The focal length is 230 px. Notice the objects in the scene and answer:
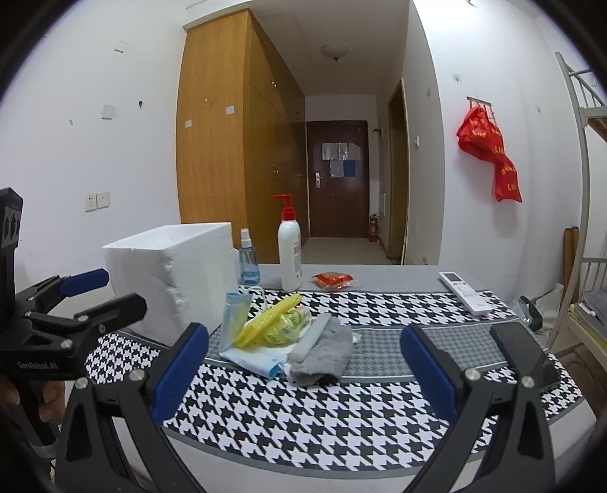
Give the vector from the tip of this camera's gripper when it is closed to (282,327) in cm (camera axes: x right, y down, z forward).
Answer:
(-3.1, 6.0, 18.2)

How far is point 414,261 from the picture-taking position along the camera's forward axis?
1810mm

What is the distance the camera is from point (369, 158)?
11.511ft

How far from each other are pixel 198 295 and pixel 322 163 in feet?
12.37

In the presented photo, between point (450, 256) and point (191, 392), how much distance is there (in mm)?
1491

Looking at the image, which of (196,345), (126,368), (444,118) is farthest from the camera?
(444,118)

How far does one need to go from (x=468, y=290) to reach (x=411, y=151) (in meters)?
1.80

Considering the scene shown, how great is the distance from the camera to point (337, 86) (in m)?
2.89

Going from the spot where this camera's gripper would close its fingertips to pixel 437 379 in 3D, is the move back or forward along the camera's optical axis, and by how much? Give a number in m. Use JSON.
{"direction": "back", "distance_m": 0.061}

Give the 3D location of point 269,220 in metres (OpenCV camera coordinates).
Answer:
(-0.299, -0.336, 2.026)

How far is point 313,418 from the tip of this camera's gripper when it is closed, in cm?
14.7

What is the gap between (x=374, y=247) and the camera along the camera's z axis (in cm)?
336.9

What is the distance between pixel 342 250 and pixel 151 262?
312.8cm

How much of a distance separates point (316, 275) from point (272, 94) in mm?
2071

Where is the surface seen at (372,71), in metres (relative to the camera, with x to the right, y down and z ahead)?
(0.914, -2.481, 2.239)

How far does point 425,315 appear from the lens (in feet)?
1.20

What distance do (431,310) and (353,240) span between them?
3.46 meters

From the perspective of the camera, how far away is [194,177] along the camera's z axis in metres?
1.51

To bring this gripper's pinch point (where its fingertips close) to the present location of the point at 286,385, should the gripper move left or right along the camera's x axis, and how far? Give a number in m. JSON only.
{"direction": "left", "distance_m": 0.021}

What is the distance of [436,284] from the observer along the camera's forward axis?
480mm

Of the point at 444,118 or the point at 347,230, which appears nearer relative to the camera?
the point at 444,118

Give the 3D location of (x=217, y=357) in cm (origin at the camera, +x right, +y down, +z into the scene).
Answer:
(-12.2, 14.0, 29.4)

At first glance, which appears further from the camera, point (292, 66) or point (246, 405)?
point (292, 66)

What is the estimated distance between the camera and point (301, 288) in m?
0.50

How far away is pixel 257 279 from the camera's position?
53.8 centimetres

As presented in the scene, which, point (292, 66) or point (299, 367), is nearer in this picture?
point (299, 367)

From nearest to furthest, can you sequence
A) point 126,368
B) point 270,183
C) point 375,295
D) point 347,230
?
point 126,368, point 375,295, point 270,183, point 347,230
